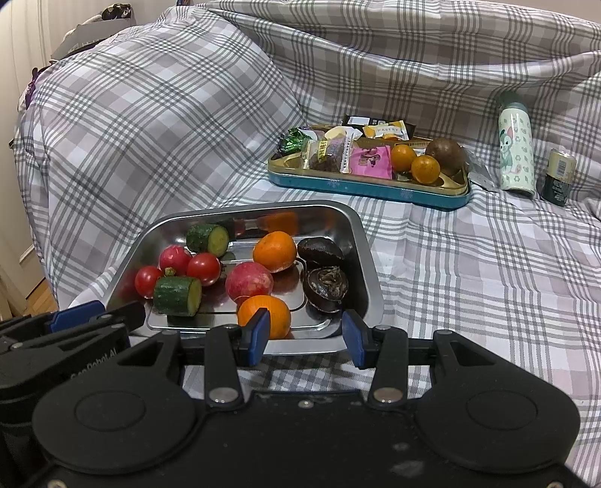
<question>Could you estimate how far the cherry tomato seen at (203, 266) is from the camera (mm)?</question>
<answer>249 millimeters.</answer>
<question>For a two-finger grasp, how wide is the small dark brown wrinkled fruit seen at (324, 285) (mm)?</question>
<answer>36 millimeters.</answer>
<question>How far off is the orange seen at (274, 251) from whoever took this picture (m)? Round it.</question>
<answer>0.26 meters.</answer>
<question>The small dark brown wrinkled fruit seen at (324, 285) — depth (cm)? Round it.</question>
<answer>23 centimeters.</answer>
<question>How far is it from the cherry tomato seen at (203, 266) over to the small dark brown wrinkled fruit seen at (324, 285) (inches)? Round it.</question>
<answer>4 inches.</answer>
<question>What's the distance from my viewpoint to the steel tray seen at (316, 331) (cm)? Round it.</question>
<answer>23 centimeters.</answer>
